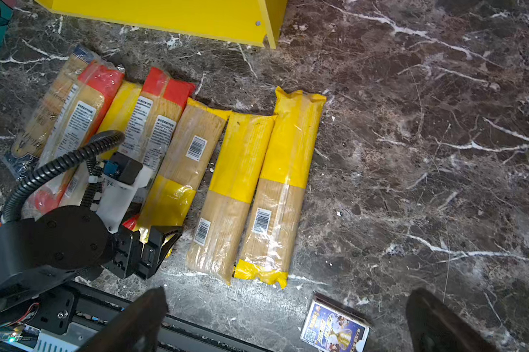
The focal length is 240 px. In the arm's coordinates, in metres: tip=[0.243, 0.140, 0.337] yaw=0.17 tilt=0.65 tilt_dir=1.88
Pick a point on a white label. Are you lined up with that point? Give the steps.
White label: pixel (197, 147)
Going straight down, the gripper lands at: (305, 230)
Offset right in the image ≈ -0.188 m
Offset up in the image ≈ 0.132 m
Image right, in the arm's axes = (cos(yaw), sin(yaw)) = (cos(0.17), sin(0.17)) = (0.986, 0.169)
Image up, in the arm's axes = (-sin(yaw), cos(yaw)) = (-0.169, 0.986)
Move = offset right × image right + offset up × image up = -0.188 × (0.986, 0.169) + 0.132 × (-0.169, 0.986) = (-0.208, 0.098) m
Target = tip + move = (0.243, 0.140) + (-0.208, 0.098) = (0.035, 0.238) m
Distance to move = √((-0.208)² + 0.098²) = 0.230 m
Lined up (within 0.02 m)? 0.230 ≥ 0.02, so no
